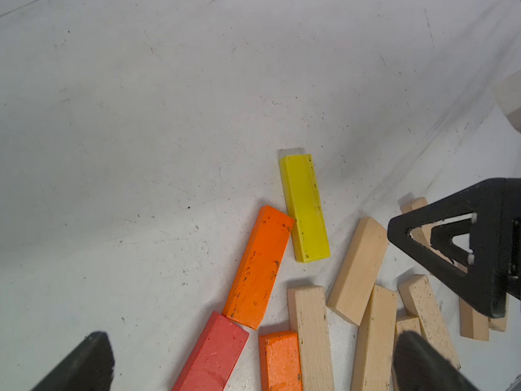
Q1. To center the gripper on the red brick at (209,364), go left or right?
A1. Left

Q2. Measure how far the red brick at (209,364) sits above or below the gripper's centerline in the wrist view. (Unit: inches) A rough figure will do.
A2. Down: 5 in

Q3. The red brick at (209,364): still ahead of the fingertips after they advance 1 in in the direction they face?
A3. Yes

